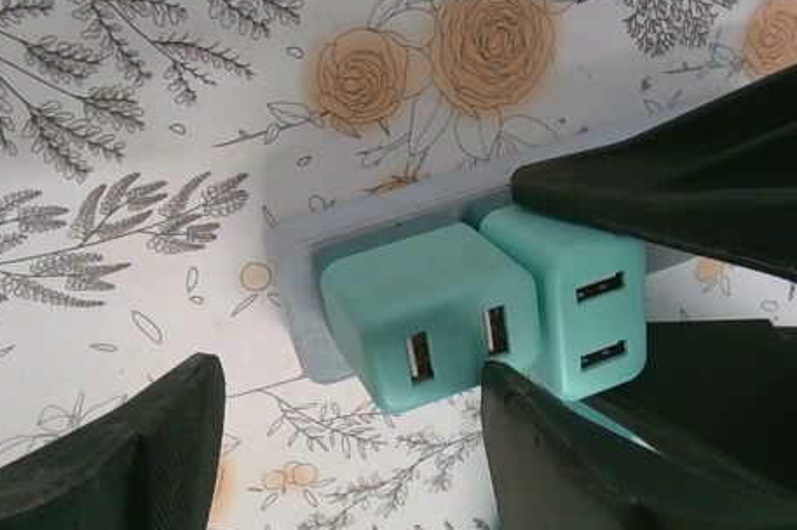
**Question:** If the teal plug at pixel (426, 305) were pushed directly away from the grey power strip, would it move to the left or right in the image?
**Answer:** Right.

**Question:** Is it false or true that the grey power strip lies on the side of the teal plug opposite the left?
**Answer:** False.

